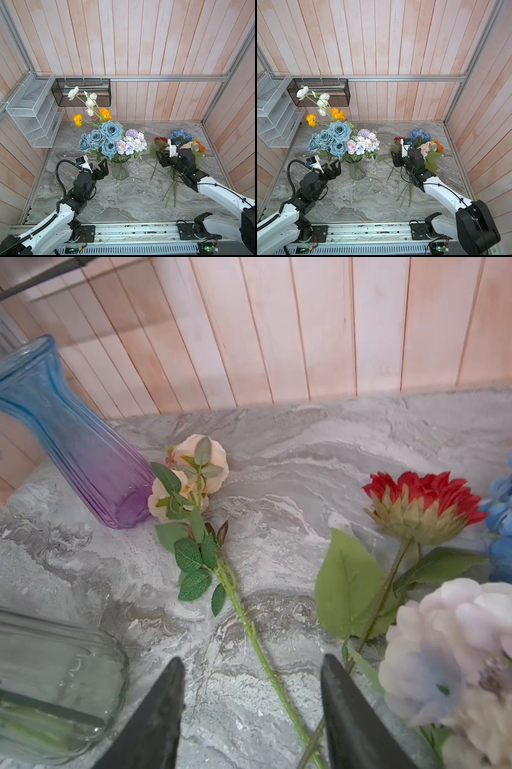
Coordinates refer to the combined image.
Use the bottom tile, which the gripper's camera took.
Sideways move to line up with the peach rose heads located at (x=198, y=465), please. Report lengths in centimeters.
left by 6.6 cm
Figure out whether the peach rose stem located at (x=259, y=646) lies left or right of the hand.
right
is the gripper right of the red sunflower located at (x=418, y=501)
no
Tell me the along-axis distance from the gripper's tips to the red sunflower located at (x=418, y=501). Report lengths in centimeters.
15.1 cm
